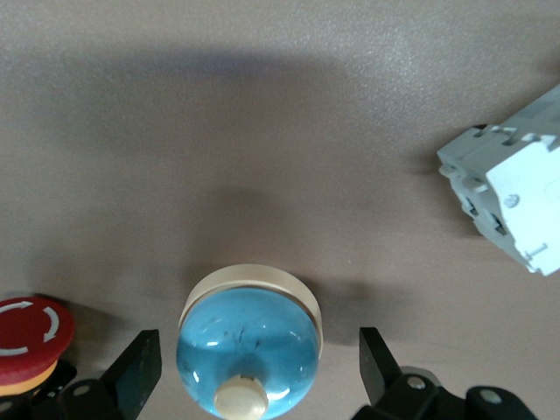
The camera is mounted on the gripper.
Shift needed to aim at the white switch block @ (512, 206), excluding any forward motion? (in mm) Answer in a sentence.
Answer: Jog 79 millimetres to the right and 68 millimetres up.
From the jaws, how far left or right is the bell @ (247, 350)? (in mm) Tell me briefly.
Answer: Probably 2 millimetres to the left.
